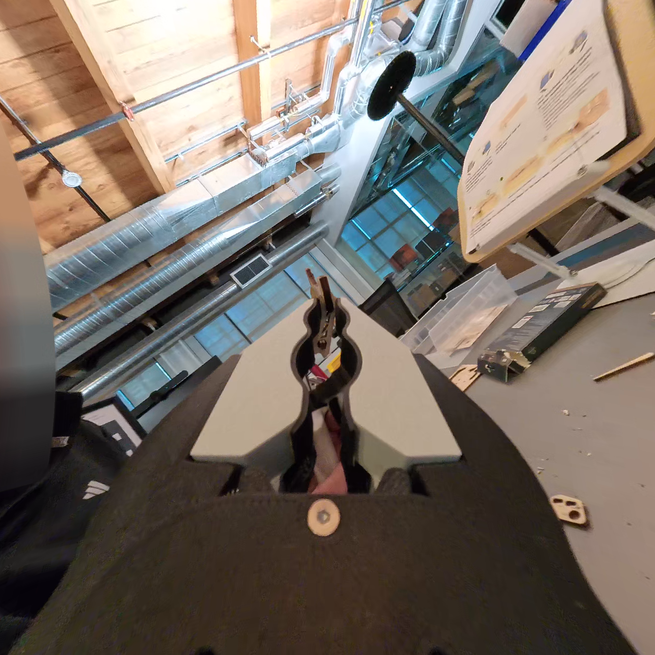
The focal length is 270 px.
* **point (78, 133) depth (from camera):** 5.9 ft
* **point (168, 268) depth (from camera):** 10.5 ft
* **point (642, 607) depth (from camera):** 0.5 ft
* **point (102, 237) depth (from camera):** 7.9 ft
* **point (562, 334) depth (from camera):** 1.4 ft
* **point (218, 423) depth (from camera):** 0.2 ft
